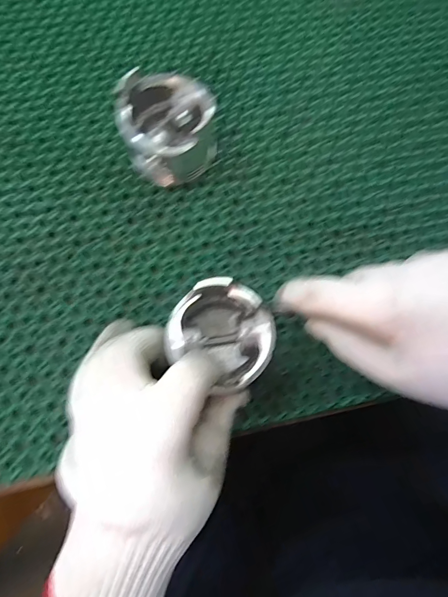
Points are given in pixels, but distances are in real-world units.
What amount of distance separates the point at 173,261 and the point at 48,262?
9.3 cm

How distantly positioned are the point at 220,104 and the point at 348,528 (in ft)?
1.23

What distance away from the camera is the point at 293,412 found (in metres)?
0.24

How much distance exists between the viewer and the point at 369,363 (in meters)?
0.18

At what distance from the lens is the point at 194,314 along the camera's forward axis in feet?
0.79

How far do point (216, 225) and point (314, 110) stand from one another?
133mm

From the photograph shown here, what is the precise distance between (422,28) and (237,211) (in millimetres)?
248

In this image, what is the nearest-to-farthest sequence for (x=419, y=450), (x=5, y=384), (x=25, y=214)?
1. (x=5, y=384)
2. (x=25, y=214)
3. (x=419, y=450)

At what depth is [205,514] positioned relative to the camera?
0.18m

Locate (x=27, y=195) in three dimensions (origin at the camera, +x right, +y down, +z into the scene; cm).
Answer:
(-15.2, -8.0, 26.7)

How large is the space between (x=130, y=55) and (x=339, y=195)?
0.22 metres

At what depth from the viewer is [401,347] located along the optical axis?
0.17 metres

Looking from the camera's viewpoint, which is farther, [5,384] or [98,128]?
[98,128]

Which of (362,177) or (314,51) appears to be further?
(314,51)

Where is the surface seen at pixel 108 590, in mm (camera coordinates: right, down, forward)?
(-55, 140, 165)

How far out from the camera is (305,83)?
296 mm

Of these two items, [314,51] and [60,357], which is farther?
[314,51]

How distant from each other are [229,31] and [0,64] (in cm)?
19.8

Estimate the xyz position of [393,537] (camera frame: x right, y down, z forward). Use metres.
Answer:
(0.135, 0.191, 0.275)

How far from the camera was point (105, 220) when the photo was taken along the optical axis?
10.43 inches

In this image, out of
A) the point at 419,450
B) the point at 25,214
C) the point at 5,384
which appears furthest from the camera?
the point at 419,450

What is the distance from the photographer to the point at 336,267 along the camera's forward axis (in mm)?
262

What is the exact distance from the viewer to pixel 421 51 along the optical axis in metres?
0.31
